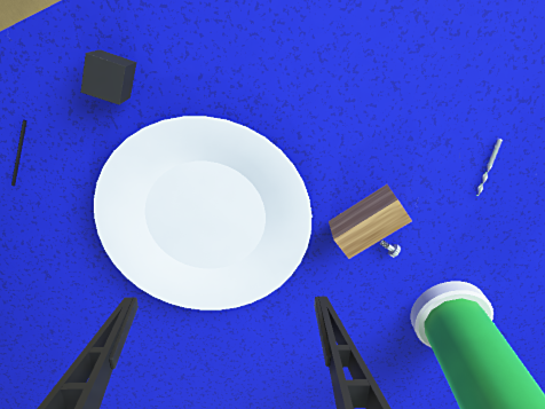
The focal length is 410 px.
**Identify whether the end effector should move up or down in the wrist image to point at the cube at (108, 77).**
Move up in the image.

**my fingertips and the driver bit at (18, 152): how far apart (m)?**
About 0.356m.

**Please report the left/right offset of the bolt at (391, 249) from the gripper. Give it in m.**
About 0.156m right.

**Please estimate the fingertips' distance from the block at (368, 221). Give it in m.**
I estimate 0.274m.

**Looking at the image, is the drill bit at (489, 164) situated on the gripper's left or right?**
Right, I think.

